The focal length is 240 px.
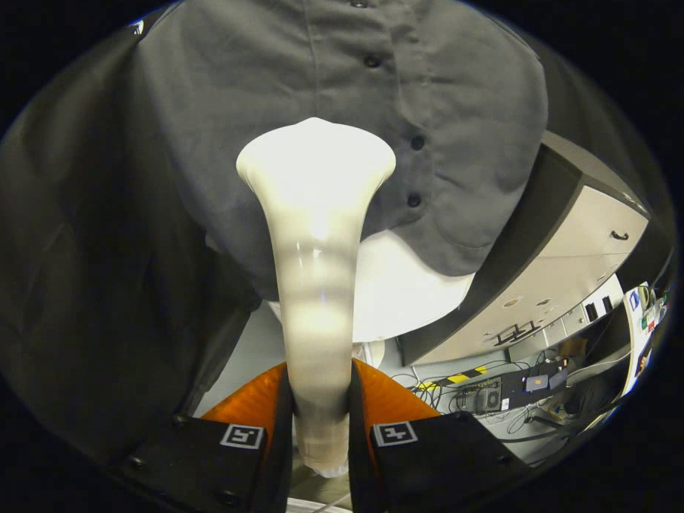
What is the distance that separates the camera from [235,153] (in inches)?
7.68

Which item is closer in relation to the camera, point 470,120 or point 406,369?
point 470,120

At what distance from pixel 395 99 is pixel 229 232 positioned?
23.2 centimetres

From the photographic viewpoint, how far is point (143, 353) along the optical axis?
646mm

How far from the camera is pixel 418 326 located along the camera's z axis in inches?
16.87

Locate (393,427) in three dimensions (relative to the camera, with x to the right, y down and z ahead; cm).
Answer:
(2.0, 6.8, 6.4)

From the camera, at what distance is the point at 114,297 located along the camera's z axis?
547 millimetres

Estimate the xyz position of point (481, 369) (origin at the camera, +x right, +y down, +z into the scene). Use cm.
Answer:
(87.6, 77.0, 115.5)

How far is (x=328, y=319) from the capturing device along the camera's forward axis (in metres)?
0.110

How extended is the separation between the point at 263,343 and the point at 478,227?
1328mm

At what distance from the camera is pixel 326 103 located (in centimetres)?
17.3

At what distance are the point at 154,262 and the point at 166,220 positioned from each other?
20.2cm

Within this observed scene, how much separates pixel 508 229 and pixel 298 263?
1.206 feet

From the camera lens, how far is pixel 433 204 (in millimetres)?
256

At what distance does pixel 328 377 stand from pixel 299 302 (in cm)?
4.5

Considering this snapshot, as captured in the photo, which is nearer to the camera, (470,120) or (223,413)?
(223,413)

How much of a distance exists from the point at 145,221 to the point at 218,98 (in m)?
0.816

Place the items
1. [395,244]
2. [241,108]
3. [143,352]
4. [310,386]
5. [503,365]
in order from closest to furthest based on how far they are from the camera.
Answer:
[310,386] → [241,108] → [395,244] → [143,352] → [503,365]

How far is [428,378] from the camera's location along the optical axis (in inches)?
44.57

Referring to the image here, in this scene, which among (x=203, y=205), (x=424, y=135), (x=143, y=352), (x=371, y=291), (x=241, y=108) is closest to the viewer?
(x=241, y=108)

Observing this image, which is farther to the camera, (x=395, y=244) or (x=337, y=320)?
(x=395, y=244)

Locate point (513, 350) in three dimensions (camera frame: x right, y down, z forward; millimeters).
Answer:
(1089, 641, 1125)

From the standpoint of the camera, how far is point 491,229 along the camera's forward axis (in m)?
0.282
